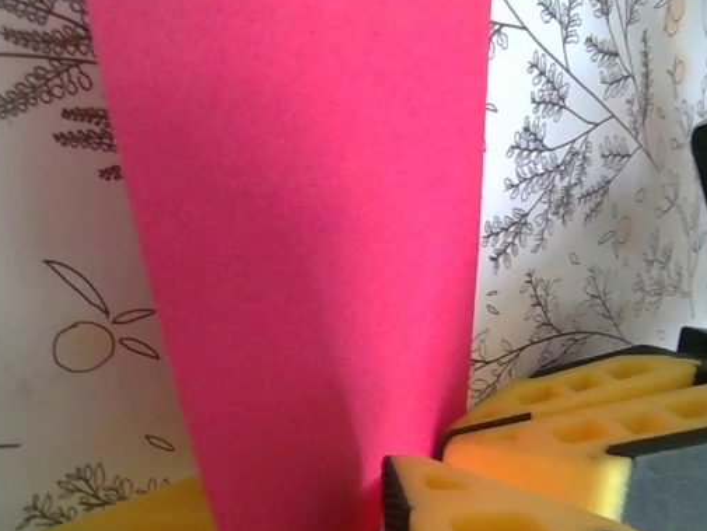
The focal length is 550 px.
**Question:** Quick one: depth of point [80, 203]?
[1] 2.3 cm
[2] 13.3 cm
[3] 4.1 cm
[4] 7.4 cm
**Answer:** [4]

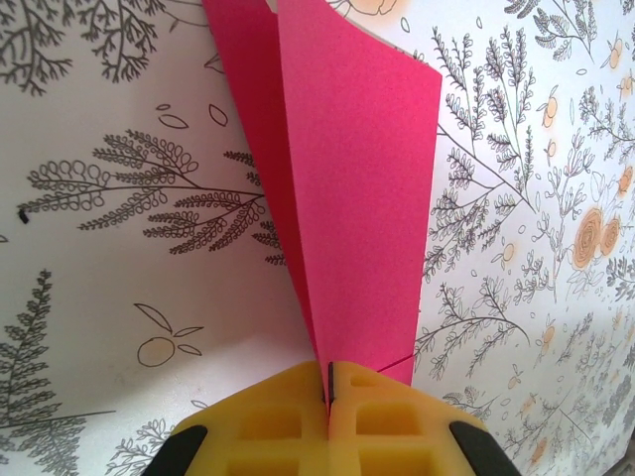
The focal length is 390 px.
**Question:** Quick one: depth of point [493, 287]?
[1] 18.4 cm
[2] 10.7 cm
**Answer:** [1]

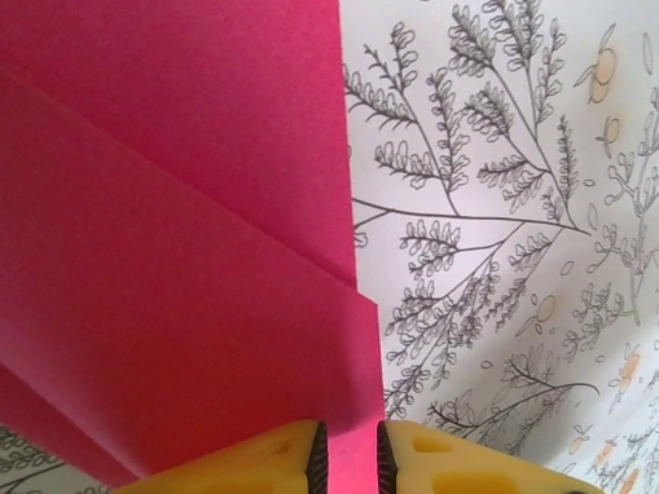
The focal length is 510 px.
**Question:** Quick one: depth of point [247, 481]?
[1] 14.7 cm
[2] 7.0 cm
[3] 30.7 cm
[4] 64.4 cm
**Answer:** [2]

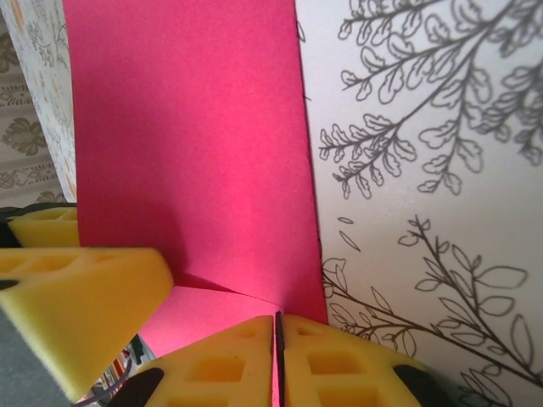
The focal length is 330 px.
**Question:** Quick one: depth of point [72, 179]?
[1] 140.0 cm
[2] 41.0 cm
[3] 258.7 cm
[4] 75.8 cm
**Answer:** [2]

